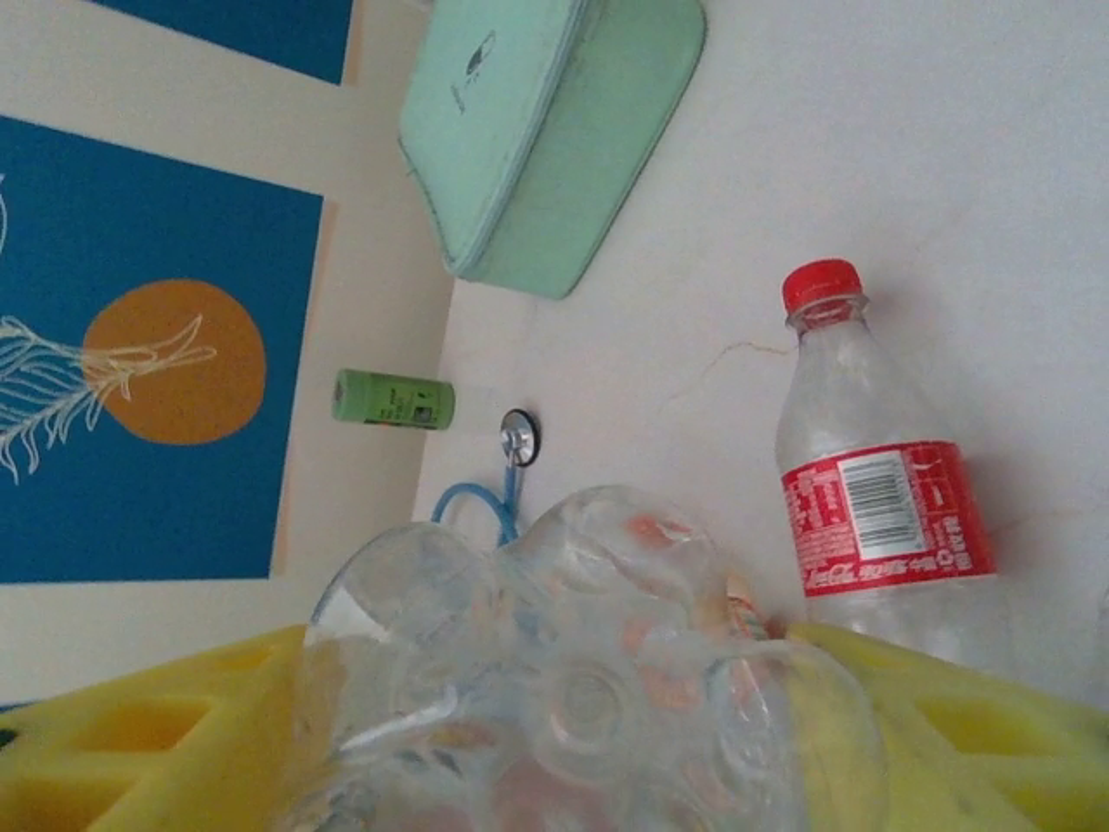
The true width of the small green can is 44 millimeters.
In the comparison between the mint-green case and the small green can, the closer to the camera is the mint-green case.
The actual length of the small green can is close to 110 millimeters.
The distance between the lens and the red cap is 267 millimeters.
